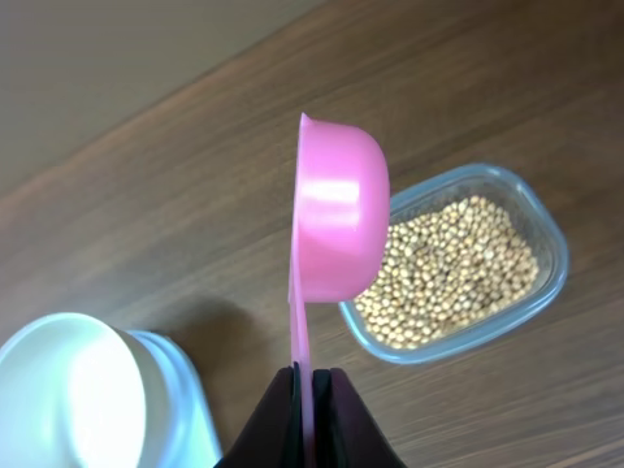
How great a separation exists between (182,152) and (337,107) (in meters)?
0.187

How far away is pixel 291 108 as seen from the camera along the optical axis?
0.466 m

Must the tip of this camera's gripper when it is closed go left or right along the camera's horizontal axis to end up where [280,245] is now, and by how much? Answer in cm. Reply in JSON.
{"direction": "left", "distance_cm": 3.2}

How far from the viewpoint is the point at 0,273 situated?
0.519 metres

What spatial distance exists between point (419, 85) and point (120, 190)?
36.1cm

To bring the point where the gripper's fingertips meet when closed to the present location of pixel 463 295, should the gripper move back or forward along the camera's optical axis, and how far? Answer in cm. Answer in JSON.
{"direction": "forward", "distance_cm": 22.2}

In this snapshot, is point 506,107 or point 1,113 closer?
point 506,107

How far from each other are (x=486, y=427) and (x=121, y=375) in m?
0.315

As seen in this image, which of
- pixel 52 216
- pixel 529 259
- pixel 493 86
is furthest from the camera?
pixel 52 216

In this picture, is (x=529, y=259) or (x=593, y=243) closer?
(x=529, y=259)

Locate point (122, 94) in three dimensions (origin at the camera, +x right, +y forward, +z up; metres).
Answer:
(-0.225, 0.498, 0.166)

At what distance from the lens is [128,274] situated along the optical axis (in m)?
0.464

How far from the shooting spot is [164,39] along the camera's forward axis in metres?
0.457

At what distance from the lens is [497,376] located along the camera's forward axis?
0.335m

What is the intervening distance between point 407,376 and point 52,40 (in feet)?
1.510

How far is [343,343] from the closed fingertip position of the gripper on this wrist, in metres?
0.290

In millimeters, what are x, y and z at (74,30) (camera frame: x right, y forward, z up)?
(-233, 410, 200)

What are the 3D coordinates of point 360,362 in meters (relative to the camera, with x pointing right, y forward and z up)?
(0.043, 0.368, -0.112)

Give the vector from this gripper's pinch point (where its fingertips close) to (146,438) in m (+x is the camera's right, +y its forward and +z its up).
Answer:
(-0.118, 0.205, -0.112)

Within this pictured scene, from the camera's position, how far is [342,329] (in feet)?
1.250

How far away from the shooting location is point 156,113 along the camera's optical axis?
521 mm

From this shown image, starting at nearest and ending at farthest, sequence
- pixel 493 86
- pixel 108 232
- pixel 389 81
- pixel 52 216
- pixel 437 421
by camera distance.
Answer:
pixel 437 421, pixel 493 86, pixel 389 81, pixel 108 232, pixel 52 216

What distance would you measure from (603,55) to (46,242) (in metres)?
0.633

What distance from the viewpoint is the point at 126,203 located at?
1.619 feet

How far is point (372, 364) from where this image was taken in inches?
14.36

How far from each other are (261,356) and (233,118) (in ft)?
0.876

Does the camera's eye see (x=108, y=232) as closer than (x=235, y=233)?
No
